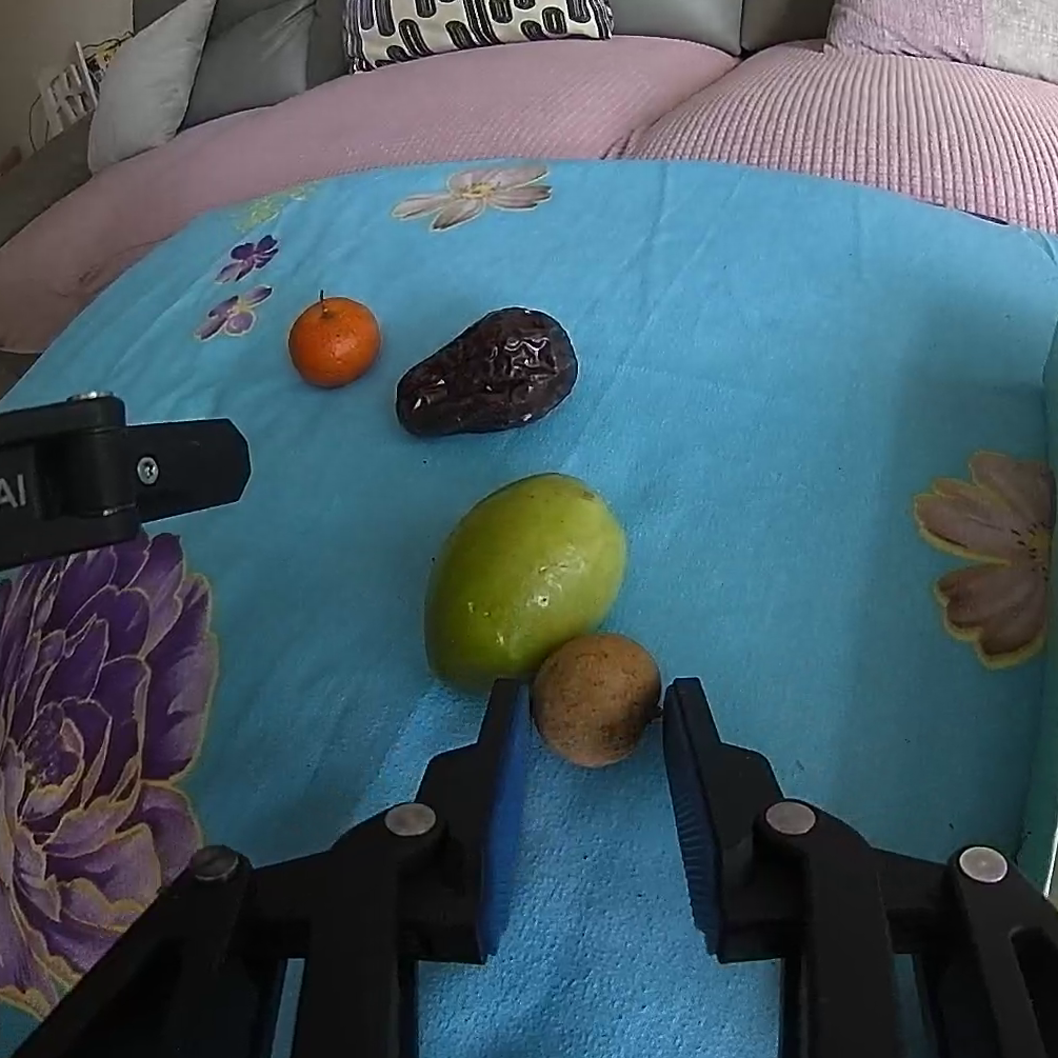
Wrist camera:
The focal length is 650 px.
Determine which object is narrower in real life: the large orange @ (332, 338) or the small tan fruit @ (595, 699).
The small tan fruit.
Seen from the camera, does the large orange @ (332, 338) have to move closer or farther to get over to the green fruit @ (531, 571)?
Closer.
The large orange @ (332, 338) remains still. In the picture, must the green fruit @ (531, 571) travel down or up to get to it?
Up.
Direction check: does moving the green fruit @ (531, 571) to the large orange @ (332, 338) mean going left or right in the image?
Left.
Does the small tan fruit @ (595, 699) appear to the left or to the right of the large orange @ (332, 338) in the frame?
Right.
Up or down: where is the small tan fruit @ (595, 699) in the image relative to the large orange @ (332, 338)?
Down.
